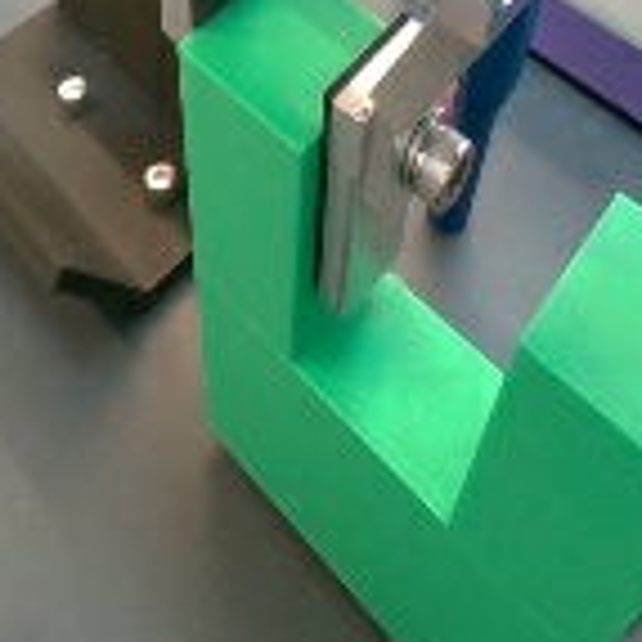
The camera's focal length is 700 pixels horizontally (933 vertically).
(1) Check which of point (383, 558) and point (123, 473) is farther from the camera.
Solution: point (123, 473)
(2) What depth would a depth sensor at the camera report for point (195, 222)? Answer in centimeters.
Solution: 15.5 cm
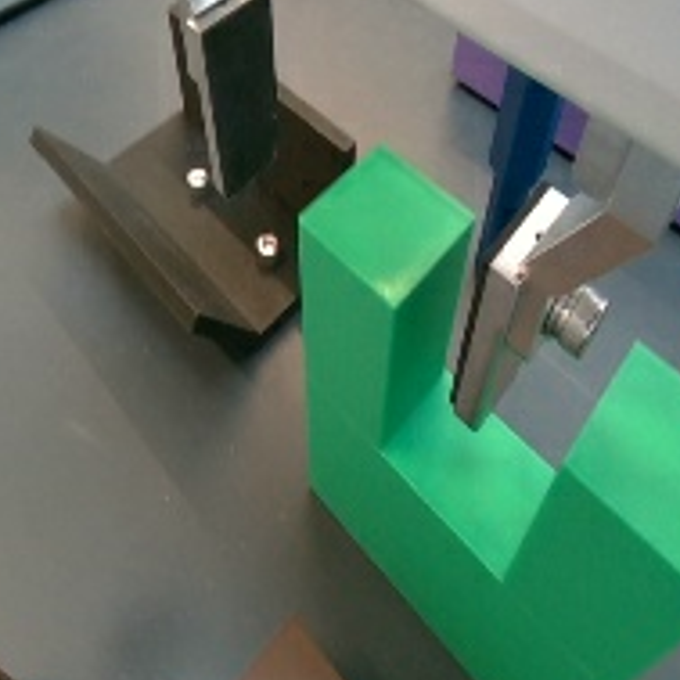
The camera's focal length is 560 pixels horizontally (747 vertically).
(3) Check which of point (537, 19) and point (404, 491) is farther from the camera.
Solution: point (404, 491)
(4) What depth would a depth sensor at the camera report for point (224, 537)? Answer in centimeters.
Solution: 19.9 cm
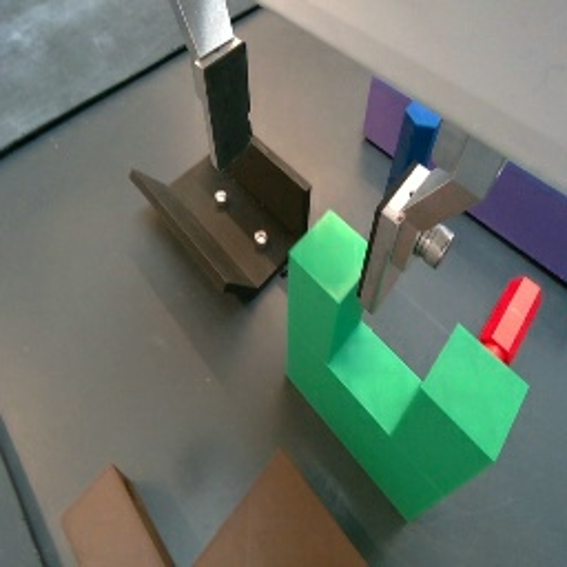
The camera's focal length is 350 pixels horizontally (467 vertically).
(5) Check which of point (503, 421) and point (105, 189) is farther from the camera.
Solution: point (105, 189)
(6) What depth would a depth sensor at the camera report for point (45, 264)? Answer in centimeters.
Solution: 28.3 cm
